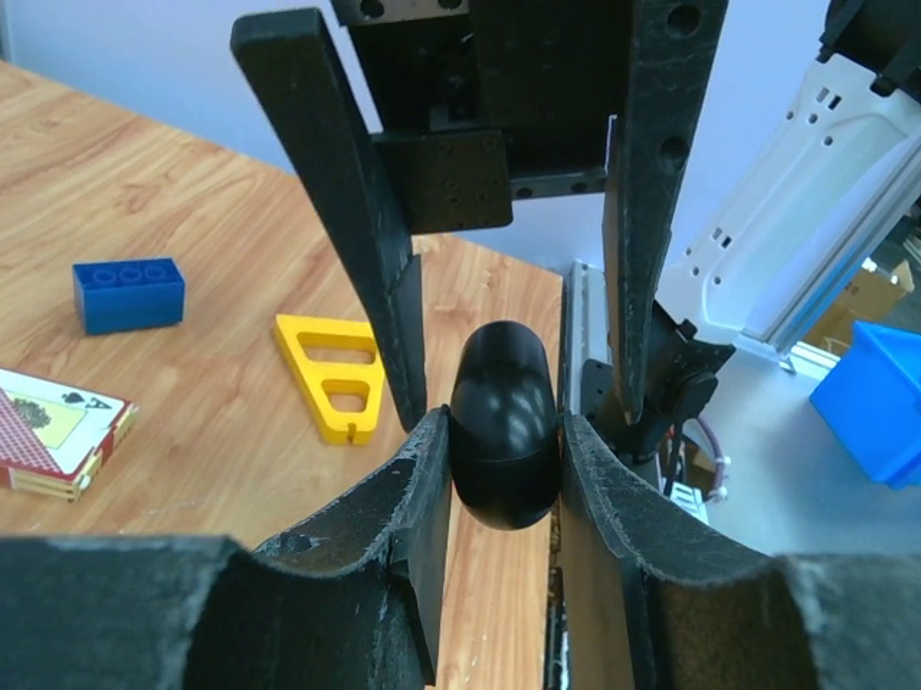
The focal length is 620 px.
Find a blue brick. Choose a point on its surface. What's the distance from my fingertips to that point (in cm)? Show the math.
Where the fingertips would meet: at (508, 423), depth: about 14.9 cm
Blue brick: at (128, 291), depth: about 43.3 cm
Forward = object depth - fingertip depth = 43.3 - 14.9 = 28.4 cm
Right of the fingertips: about -26.9 cm
Down from the fingertips: about -5.9 cm
Total distance = sqrt(forward^2 + right^2 + down^2) = sqrt(28.4^2 + (-26.9)^2 + (-5.9)^2) = 39.6 cm
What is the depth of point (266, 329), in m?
0.510
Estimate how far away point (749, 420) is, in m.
0.677
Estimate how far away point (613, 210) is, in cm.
17.4
